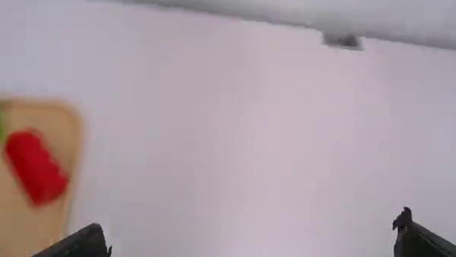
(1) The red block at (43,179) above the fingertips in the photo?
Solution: Yes.
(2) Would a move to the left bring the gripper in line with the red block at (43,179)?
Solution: Yes
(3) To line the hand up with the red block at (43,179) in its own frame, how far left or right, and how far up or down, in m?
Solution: Go 0.184m left and 0.081m down.
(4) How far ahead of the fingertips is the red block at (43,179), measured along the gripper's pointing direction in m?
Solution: Looks like 0.145m.
